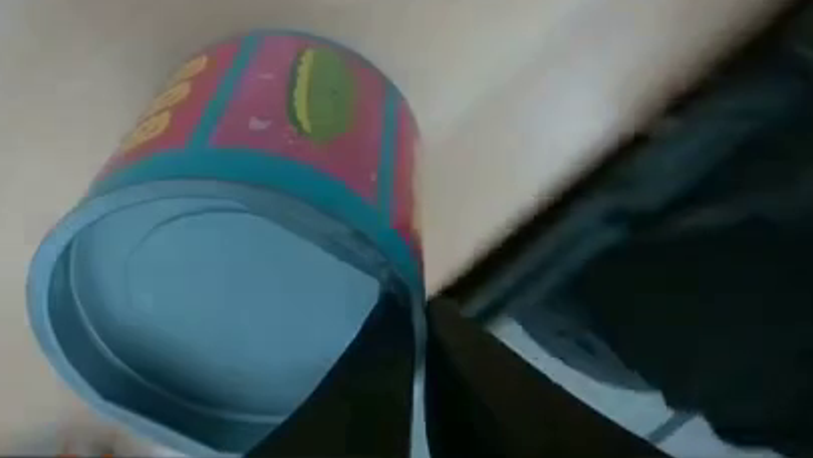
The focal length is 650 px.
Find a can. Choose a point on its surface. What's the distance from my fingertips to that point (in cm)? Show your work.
Where the fingertips would meet: pixel (411, 325), depth: about 11.0 cm
Can: pixel (231, 246), depth: about 11.3 cm
Forward = object depth - fingertip depth = 11.3 - 11.0 = 0.3 cm
Right of the fingertips: about -3.1 cm
Down from the fingertips: about -1.3 cm
Straight-line distance = sqrt(forward^2 + right^2 + down^2) = sqrt(0.3^2 + (-3.1)^2 + (-1.3)^2) = 3.4 cm
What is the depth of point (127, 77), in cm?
15.6
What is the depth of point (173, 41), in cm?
15.4
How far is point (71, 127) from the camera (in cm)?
15.9
